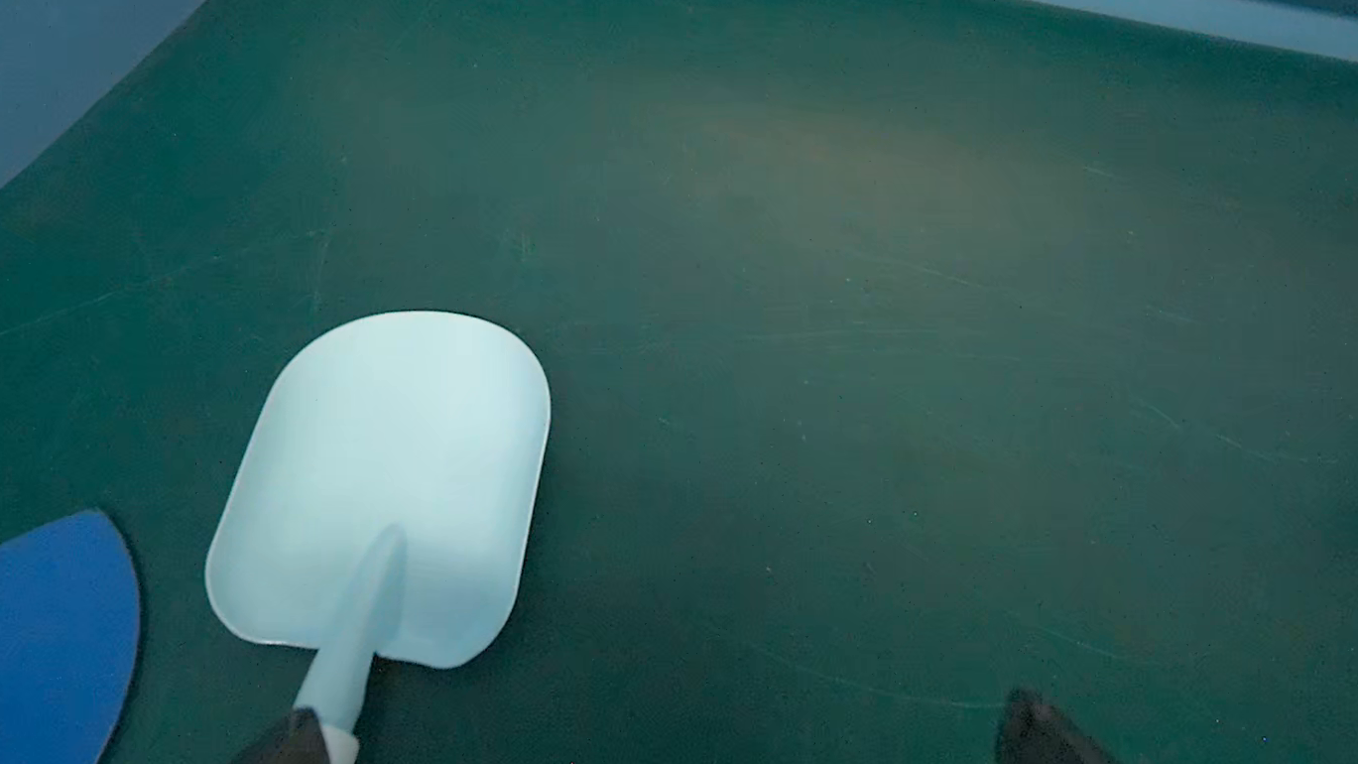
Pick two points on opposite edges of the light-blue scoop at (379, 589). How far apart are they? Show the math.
True span ≈ 6.6 cm
Edges: (217, 529), (497, 633)
Span in the image = sqrt((497 - 217)^2 + (633 - 529)^2) = 299 px
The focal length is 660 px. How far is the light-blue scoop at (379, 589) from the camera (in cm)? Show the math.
Depth = focal length * true span / span in the image = 660 * 6.6 / 299 = 14.6 cm
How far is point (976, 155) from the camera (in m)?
0.28
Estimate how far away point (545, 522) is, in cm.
17.6
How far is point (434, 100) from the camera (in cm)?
27.1
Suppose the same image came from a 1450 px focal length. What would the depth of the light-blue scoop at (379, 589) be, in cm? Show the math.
Depth = focal length * true span / span in the image = 1450 * 6.6 / 299 = 32.0 cm
